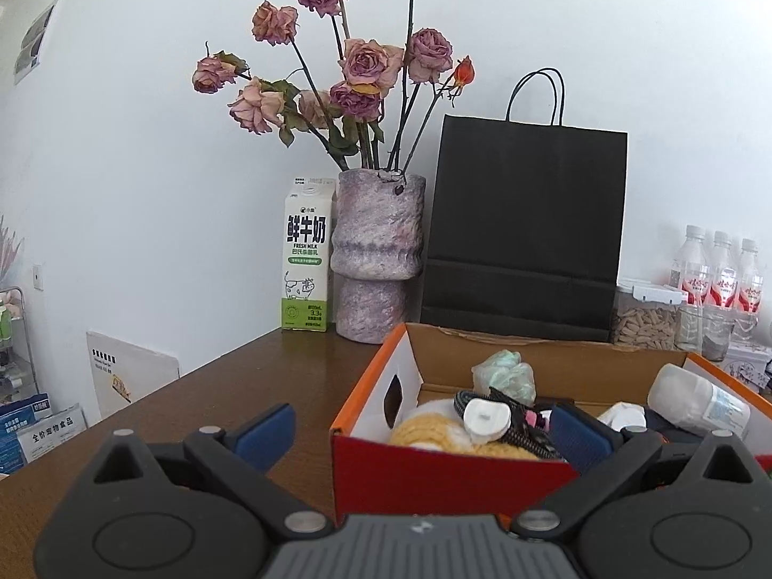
Identify the one closer to the camera: the milk carton seen at 309,204 or the cardboard box seen at 431,360.
Looks like the cardboard box.

How long would the milk carton seen at 309,204 be if I held it up to a ruler? No need to be exact.
Around 0.23 m long.

